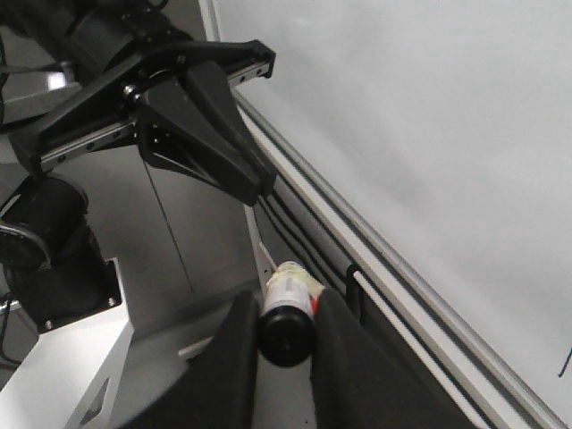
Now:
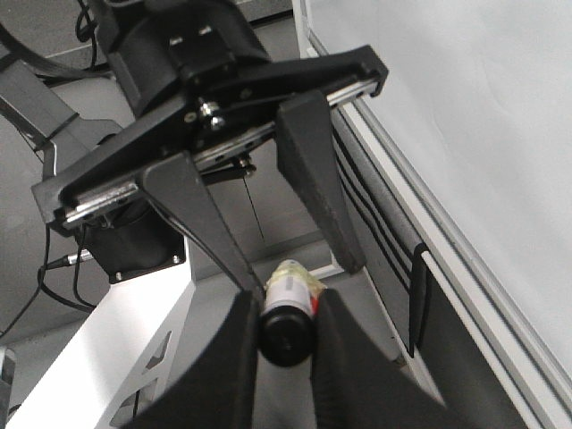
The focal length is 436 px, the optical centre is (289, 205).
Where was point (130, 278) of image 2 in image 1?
[62, 325]
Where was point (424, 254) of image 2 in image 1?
[355, 274]
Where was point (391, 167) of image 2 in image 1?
[320, 197]
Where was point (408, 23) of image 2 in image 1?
[327, 65]
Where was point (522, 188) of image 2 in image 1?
[433, 189]
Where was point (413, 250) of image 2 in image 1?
[345, 272]
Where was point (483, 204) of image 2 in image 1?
[404, 211]
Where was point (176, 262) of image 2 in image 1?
[111, 304]
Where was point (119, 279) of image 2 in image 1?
[49, 327]
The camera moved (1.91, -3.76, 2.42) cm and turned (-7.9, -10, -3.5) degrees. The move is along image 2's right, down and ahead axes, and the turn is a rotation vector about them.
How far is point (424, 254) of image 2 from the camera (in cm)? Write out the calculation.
In image 1: (355, 274)
Lens distortion: small
Without the rotation = (355, 274) rotated by (7.9, 10, 3.5) degrees = (432, 221)
Disparity in y = 221 - 254 = -33 px
Pixels from centre = 221 - 205 = 16 px
Depth = (focal length · move down - pixels from centre · move ahead) / disparity = (436 · (-3.76) - 16 · 2.42) / (-33) = (-1639.36 - 38.72) / (-33) = -1678.08 / (-33) = 50.9 cm
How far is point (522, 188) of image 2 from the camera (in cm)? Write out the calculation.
In image 1: (433, 189)
Lens distortion: small
Without the rotation = (433, 189) rotated by (7.9, 10, 3.5) degrees = (529, 136)
Disparity in y = 136 - 188 = -52 px
Pixels from centre = 136 - 205 = -69 px
Depth = (focal length · move down - pixels from centre · move ahead) / disparity = (436 · (-3.76) - (-69) · 2.42) / (-52) = (-1639.36 - (-166.98)) / (-52) = -1472.38 / (-52) = 28.3 cm
